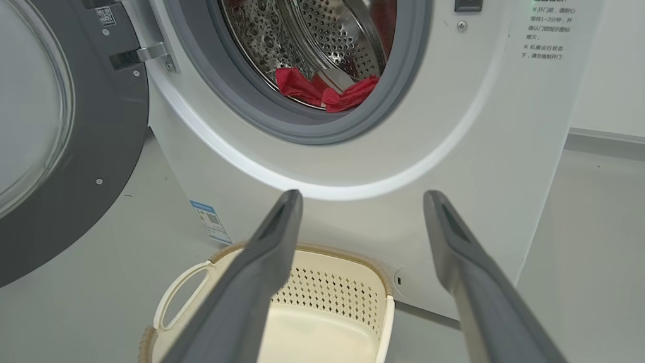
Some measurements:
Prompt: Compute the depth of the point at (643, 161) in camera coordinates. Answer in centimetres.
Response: 72.2

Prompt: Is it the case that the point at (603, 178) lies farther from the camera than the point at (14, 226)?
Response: yes

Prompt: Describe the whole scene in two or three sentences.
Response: A white front-loading washing machine stands with its round door swung open to the left, and some red fabric lies at the lower edge of its metal drum. A cream-coloured perforated basket sits on the pale grey floor in front of it. Two grey gripper fingers reach in from the bottom of the view.

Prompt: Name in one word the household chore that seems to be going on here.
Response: Laundry

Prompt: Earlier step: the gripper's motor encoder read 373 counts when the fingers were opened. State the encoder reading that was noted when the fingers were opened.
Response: 373 counts

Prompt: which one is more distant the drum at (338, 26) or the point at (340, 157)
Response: drum at (338, 26)

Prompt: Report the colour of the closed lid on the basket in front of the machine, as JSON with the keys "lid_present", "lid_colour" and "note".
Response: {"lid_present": false, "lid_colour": null, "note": "The basket has no closed lid; it is open at the top."}

